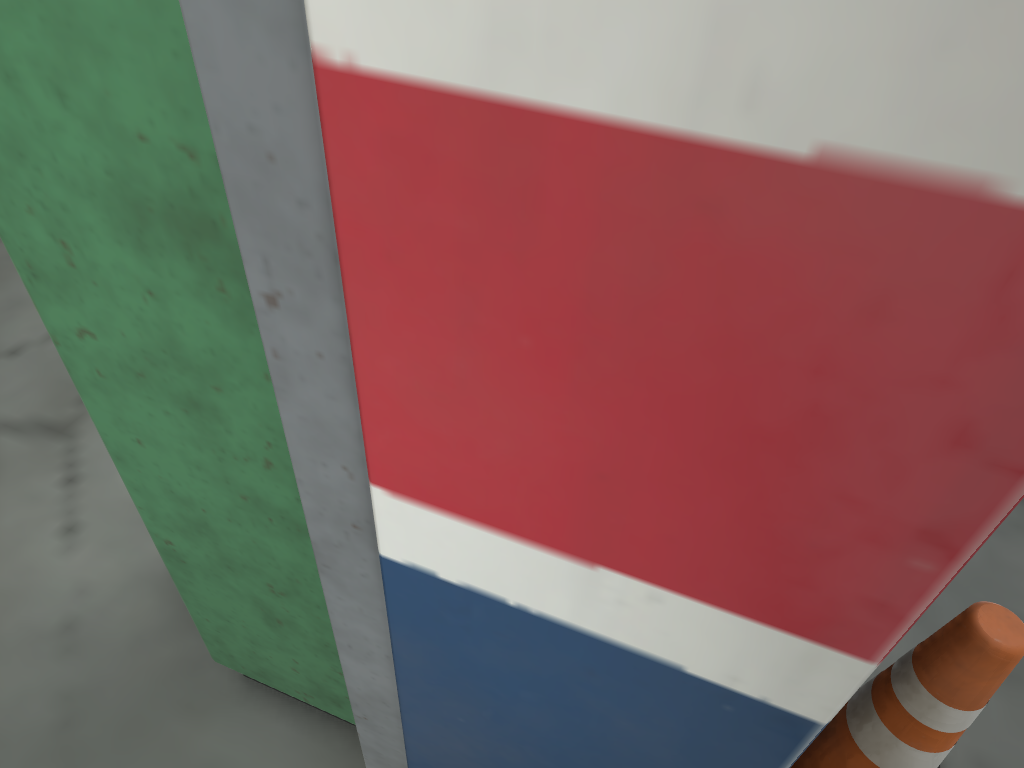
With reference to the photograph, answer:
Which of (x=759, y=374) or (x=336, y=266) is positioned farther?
(x=336, y=266)

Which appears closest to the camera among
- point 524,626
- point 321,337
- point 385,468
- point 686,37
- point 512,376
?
point 686,37

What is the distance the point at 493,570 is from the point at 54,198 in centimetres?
41.9

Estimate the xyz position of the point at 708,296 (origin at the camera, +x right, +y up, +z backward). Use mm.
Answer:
(59, 26, -211)

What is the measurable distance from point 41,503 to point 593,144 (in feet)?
4.845

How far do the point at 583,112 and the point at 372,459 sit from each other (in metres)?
0.197

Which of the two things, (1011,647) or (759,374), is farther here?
(1011,647)

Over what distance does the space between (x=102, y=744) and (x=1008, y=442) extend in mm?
1212

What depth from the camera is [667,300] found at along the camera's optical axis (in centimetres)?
21.7

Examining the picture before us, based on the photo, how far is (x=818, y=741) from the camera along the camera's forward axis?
0.968m

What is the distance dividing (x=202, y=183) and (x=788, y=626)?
0.411m

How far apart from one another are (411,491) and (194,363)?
32.2 centimetres

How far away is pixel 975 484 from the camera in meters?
0.218

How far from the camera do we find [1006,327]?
18.5 centimetres

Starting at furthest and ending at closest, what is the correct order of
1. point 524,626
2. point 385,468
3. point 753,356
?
1. point 524,626
2. point 385,468
3. point 753,356

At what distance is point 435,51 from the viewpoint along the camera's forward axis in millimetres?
195

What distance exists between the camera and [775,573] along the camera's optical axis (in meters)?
0.277

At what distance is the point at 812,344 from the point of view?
209mm

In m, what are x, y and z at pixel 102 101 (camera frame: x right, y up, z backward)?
(-0.249, 0.172, -0.429)

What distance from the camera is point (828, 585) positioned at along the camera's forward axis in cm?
27.0

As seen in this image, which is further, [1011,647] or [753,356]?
[1011,647]

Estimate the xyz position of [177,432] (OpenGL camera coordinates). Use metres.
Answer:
(-0.309, -0.045, -0.653)

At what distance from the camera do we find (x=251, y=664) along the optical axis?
0.992 meters
